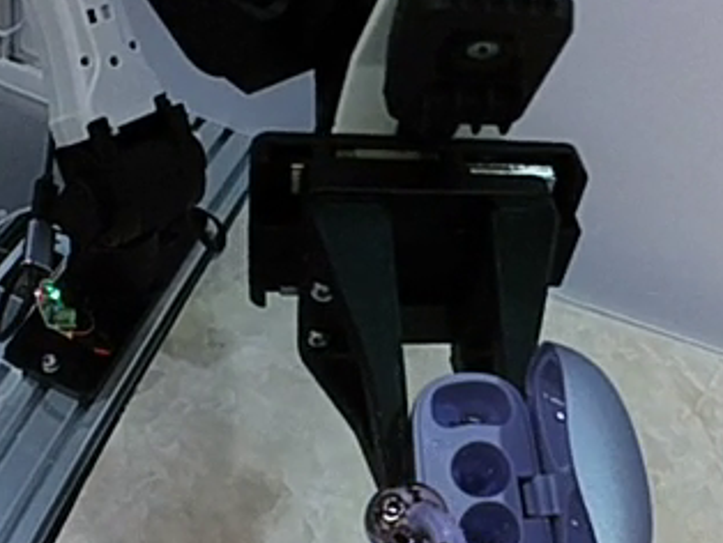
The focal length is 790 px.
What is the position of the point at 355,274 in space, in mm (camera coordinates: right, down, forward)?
(-1, 1, 199)

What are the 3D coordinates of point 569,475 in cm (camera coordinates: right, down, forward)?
(4.1, 4.1, 15.0)

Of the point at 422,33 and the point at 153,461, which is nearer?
the point at 422,33

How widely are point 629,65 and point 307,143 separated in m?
0.42

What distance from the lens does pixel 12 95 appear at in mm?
668

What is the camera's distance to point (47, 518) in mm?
421

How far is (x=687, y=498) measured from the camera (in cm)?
53.8

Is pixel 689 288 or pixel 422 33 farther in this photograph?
pixel 689 288

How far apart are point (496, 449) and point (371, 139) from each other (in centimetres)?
9.9

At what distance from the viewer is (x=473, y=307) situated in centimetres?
22.2

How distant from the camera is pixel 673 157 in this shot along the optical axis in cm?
59.9

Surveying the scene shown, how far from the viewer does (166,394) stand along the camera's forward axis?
0.50 metres

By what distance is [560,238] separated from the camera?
0.24 meters

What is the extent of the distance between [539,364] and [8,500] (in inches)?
14.68

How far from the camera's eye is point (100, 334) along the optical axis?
50.4 centimetres

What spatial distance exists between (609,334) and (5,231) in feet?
1.62

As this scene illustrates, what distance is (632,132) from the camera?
59.3 cm

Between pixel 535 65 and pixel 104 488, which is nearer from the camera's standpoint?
pixel 535 65

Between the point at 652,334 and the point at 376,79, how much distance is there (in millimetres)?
522

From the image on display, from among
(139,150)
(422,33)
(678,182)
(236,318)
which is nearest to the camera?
(422,33)

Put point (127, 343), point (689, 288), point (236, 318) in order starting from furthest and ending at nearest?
1. point (689, 288)
2. point (236, 318)
3. point (127, 343)

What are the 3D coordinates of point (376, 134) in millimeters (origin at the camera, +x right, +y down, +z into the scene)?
(4, -40, 226)

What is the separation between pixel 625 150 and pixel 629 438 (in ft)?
1.63
